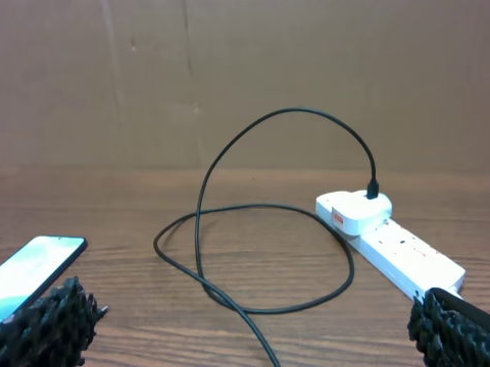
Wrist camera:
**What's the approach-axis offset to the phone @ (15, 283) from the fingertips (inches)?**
Roughly 8.0 in

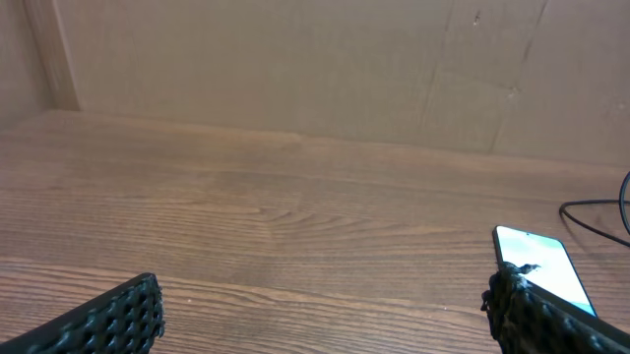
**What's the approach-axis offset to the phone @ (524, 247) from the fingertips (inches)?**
Roughly 8.8 in

